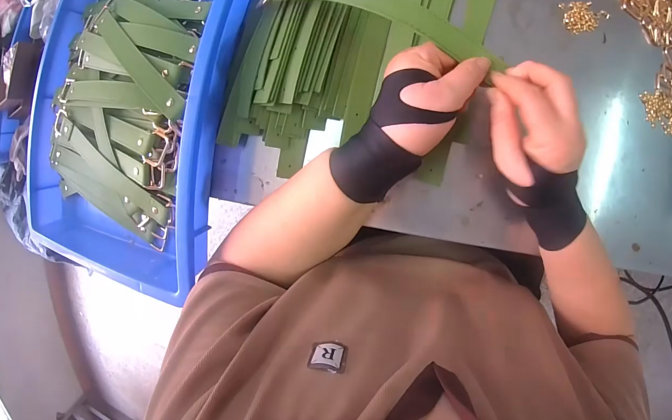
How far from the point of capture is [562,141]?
19.8 centimetres

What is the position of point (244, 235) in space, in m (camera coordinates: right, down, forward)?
(-0.089, 0.024, 0.311)

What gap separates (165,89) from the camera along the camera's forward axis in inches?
11.47

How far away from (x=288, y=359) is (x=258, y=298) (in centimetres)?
7.2

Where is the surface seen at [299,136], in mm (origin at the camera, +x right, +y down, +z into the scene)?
(-39, -75, 333)

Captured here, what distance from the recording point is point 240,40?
1.072 ft

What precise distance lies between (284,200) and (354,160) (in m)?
0.077

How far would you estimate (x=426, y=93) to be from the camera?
0.221 meters

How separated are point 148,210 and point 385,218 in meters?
0.272

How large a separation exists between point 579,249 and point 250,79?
35.5 cm

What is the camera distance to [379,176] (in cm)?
26.4

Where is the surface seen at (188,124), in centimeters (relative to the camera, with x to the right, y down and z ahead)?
(-13.8, -7.6, 27.4)

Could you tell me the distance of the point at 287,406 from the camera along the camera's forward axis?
18.0 cm

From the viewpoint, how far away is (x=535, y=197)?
244 millimetres

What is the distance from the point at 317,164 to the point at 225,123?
12.5 cm

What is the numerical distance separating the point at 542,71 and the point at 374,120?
0.140 m

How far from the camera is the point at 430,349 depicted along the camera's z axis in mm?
221

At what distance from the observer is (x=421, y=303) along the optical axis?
0.284 m
